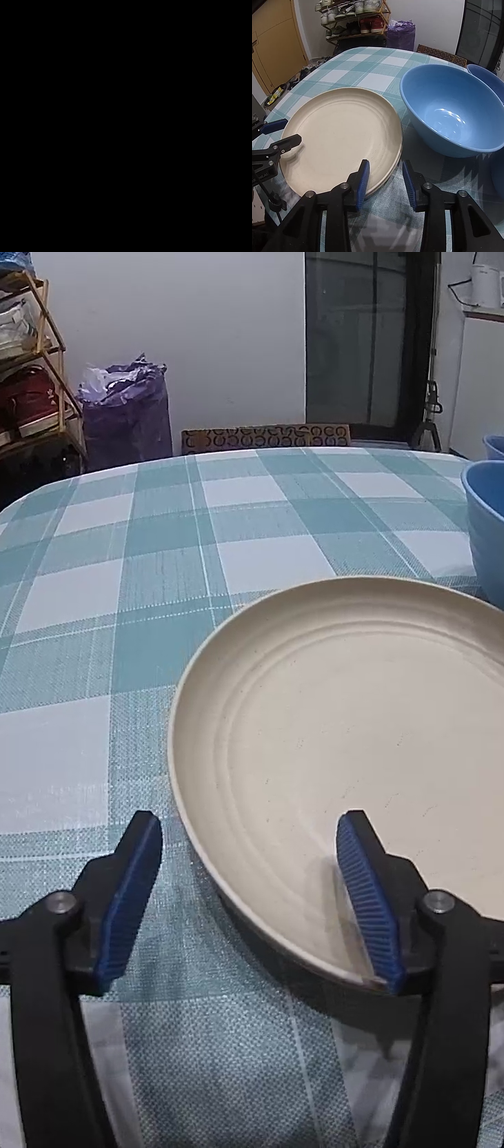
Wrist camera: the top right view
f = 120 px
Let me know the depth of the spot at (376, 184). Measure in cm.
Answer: The depth is 11.5 cm.
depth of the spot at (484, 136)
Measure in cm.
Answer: Estimated at 12.5 cm.
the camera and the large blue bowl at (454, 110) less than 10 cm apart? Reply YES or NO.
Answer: NO
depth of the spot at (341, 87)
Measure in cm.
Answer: Close to 28.9 cm.
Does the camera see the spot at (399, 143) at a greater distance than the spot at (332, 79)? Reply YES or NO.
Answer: NO
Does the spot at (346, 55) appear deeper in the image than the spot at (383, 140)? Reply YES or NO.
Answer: YES
